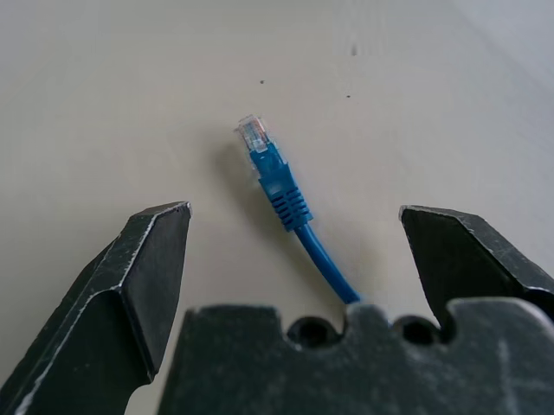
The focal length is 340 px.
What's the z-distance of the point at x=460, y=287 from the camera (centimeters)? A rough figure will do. It's 7 cm away.
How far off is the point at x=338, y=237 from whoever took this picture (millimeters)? 119 mm, roughly.
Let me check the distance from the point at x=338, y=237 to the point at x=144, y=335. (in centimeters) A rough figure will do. I get 7 cm.
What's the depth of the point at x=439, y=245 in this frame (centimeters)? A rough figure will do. That's 8 cm.
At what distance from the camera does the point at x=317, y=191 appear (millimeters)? Its depth is about 124 mm.
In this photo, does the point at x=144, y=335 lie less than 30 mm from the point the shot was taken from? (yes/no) No.
